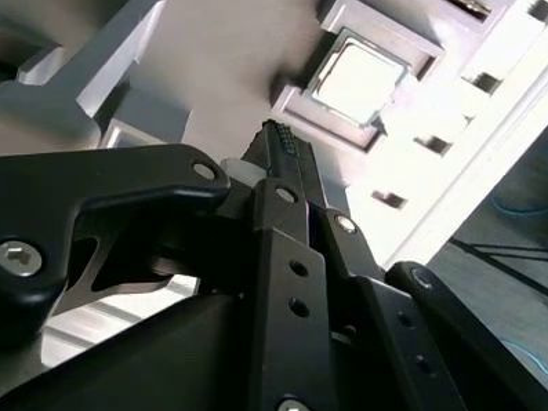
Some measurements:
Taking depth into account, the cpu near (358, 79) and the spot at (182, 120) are 87 millimetres apart.
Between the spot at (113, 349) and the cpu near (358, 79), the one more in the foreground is the spot at (113, 349).
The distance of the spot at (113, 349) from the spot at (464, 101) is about 253 millimetres.
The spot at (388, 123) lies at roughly 282 millimetres from the camera.
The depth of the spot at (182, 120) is 268 millimetres.
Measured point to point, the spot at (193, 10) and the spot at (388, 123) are 112 millimetres apart.
